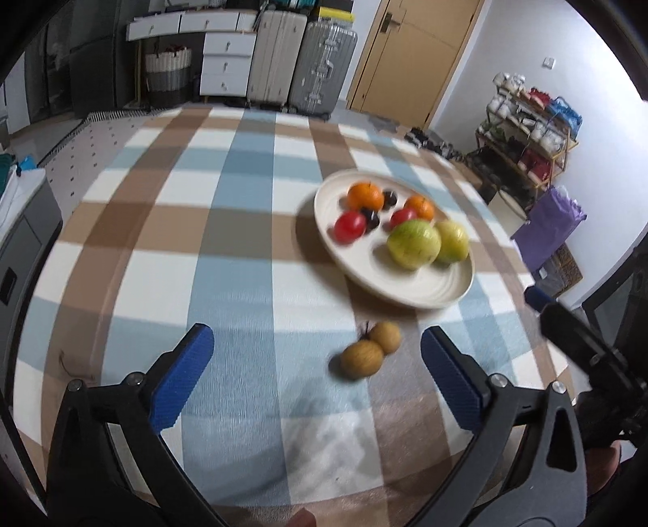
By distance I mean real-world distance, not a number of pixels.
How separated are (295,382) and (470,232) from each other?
444 mm

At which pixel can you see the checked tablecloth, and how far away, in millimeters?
(227,259), 256 millimeters

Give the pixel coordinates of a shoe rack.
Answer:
(526, 134)

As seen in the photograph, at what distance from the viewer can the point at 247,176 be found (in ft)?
1.172

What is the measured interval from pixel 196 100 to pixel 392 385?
2.593 meters

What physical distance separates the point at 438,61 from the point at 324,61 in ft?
6.087

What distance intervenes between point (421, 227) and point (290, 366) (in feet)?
0.695

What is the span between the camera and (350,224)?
0.295 m

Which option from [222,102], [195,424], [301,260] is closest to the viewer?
[195,424]

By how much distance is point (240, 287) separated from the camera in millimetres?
240

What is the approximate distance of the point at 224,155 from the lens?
0.381 m

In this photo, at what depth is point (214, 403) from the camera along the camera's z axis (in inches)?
6.43

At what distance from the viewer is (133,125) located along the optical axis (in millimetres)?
1440

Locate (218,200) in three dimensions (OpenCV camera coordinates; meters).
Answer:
(-0.132, -0.073, 0.310)

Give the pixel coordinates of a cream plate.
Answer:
(421, 290)

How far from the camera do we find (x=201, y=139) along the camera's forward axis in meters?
0.402

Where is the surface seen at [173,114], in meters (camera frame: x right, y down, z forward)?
(-0.343, -0.334, 0.455)

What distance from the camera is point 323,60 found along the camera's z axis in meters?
1.567

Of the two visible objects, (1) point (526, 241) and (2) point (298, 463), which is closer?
(2) point (298, 463)

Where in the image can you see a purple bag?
(551, 226)

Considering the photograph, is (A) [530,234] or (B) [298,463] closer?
(B) [298,463]
